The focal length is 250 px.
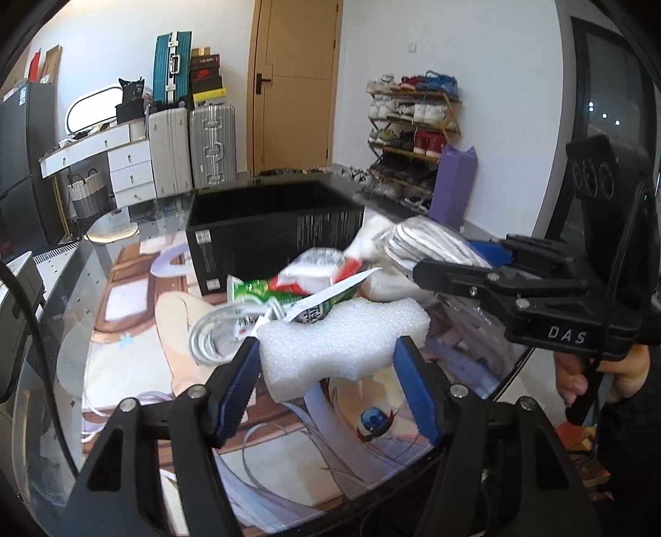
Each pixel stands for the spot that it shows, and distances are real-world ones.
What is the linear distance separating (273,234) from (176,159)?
1777 millimetres

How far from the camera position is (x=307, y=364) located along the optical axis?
0.109m

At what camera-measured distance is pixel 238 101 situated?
5.884 ft

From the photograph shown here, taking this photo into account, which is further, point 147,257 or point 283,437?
point 147,257

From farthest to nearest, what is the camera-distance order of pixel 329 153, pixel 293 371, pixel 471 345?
1. pixel 329 153
2. pixel 471 345
3. pixel 293 371

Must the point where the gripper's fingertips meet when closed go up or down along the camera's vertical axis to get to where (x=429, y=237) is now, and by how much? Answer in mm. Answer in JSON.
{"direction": "up", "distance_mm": 58}

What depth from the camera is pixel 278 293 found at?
0.666 feet

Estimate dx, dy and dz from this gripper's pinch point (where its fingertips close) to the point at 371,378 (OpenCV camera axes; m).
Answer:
(0.031, 0.041, 0.042)

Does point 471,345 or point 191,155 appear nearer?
point 471,345

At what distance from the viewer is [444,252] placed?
0.145 meters

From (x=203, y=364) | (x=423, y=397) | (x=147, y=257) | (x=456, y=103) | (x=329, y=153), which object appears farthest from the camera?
(x=329, y=153)

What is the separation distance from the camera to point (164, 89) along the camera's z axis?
1.117m

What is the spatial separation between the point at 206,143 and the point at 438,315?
6.134 feet

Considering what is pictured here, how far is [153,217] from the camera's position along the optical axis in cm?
41.0

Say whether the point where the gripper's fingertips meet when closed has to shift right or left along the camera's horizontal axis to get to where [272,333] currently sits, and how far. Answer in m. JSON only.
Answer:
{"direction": "left", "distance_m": 0.027}

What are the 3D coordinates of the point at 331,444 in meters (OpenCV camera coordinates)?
(0.001, 0.103, 0.129)

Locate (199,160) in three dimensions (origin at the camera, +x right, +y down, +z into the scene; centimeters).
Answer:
(-94.2, -83.1, 153.2)

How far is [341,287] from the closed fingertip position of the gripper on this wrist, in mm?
33

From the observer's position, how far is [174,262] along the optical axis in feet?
0.913

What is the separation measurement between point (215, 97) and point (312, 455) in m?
2.087

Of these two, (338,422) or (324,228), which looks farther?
(324,228)

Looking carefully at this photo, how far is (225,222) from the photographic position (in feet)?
0.672

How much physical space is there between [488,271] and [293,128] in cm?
258.4

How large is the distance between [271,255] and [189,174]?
179.2 centimetres

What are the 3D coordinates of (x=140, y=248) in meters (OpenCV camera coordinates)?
(-0.283, -0.039, 0.301)

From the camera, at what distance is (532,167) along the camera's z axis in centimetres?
99.3

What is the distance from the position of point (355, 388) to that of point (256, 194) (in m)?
0.248
